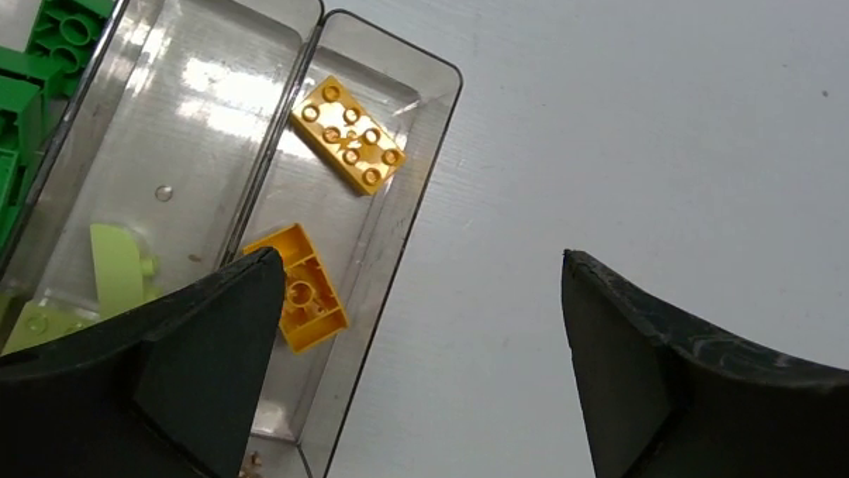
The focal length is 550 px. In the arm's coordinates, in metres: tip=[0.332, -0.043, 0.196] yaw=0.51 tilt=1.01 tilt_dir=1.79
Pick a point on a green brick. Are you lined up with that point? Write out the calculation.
Green brick: at (73, 11)
Spot straight below the gripper: (316, 249)
Offset right in the picture ≈ -0.113 m
Offset up in the picture ≈ 0.110 m
Picture right, in the arm's axes = (cos(yaw), sin(yaw)) = (cos(0.51), sin(0.51)) = (0.873, 0.488)
Picture up, in the arm's axes = (-sin(yaw), cos(yaw)) = (-0.488, 0.873)
Move = offset right × picture right + offset up × picture up = -0.113 × (0.873, 0.488) + 0.110 × (-0.488, 0.873) = (-0.152, 0.041) m
New position = tip + move = (0.332, -0.043) + (-0.152, 0.041) = (0.180, -0.002) m
Length of the move = √((-0.152)² + 0.041²) = 0.157 m
Lined up (within 0.02 m)? 0.157 ≥ 0.02, so no
